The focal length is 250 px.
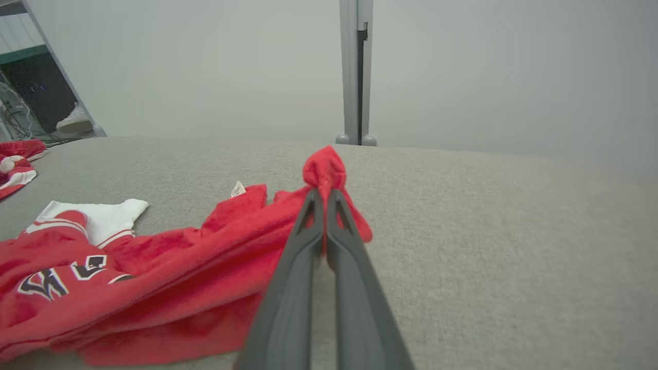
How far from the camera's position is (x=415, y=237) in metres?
0.217

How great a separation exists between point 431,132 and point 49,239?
0.653 meters

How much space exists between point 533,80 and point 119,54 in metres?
1.055

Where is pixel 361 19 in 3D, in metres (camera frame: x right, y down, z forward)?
(0.070, -0.336, 0.514)

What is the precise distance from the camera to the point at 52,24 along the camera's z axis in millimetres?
704

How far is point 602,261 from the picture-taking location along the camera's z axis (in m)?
0.187

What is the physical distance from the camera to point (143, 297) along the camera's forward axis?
0.122 meters

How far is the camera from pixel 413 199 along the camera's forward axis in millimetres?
259

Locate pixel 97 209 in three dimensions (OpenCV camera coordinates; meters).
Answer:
(-0.257, 0.031, 0.271)

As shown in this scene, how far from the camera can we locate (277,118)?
2.266 ft

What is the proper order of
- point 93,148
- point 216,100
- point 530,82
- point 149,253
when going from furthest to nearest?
point 216,100 → point 530,82 → point 93,148 → point 149,253

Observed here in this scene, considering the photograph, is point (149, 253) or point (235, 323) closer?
point (235, 323)

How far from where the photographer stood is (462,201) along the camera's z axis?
25.3 centimetres

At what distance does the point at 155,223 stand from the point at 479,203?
1.076ft

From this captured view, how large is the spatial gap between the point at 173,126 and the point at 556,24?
1.001 m

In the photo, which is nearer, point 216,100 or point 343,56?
point 343,56

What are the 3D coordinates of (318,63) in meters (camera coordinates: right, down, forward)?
(-0.021, -0.273, 0.581)

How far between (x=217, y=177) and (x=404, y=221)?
0.233 metres

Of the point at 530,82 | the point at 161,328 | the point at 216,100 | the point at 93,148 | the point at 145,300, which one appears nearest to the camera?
the point at 145,300

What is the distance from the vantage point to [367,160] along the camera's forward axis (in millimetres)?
333

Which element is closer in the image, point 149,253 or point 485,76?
point 149,253

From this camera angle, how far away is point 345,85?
23.47 inches

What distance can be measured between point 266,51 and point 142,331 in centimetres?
60.1
